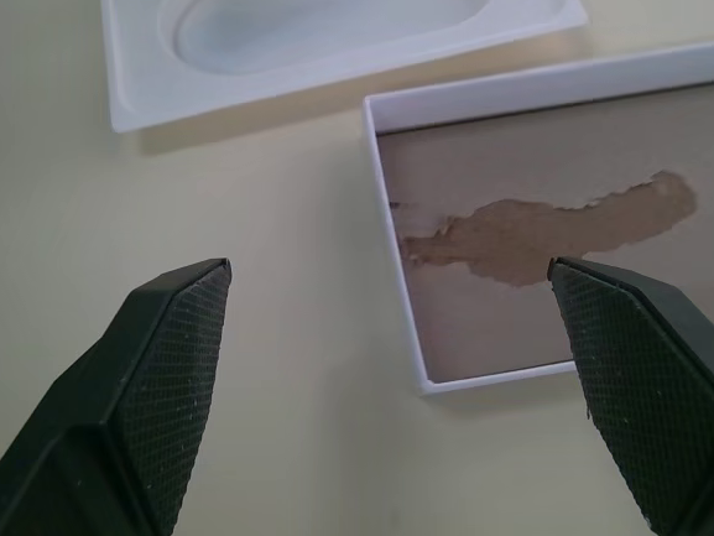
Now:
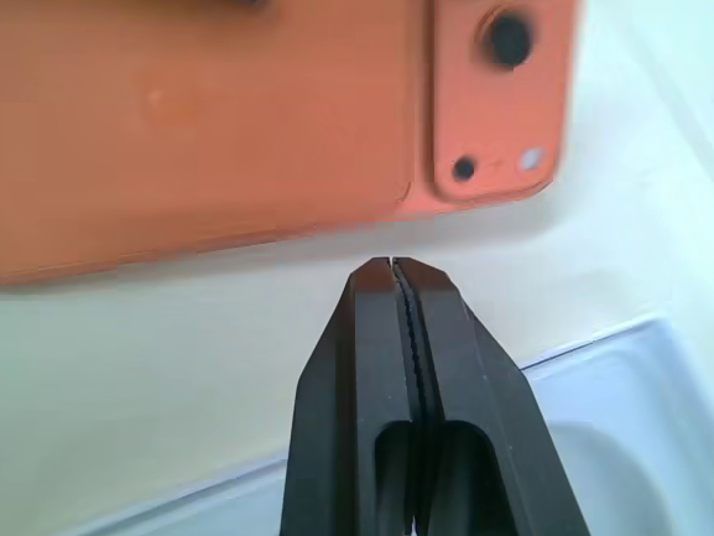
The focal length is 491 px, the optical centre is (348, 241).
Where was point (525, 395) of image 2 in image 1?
on the gripper
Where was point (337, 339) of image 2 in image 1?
on the gripper
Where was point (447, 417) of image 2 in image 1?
on the gripper
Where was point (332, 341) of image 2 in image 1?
on the gripper
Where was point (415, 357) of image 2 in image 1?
on the gripper
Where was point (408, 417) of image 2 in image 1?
on the gripper
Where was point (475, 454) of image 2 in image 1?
on the gripper
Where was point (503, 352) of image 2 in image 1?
on the gripper
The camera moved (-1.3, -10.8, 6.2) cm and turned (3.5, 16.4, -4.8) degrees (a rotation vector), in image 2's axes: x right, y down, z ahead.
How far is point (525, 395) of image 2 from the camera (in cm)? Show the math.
Match in image 1: it moves with the camera, so can't triangulate
Depth ≈ 6.4 cm
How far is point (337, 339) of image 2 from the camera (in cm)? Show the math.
Match in image 1: it moves with the camera, so can't triangulate
Depth ≈ 7.1 cm
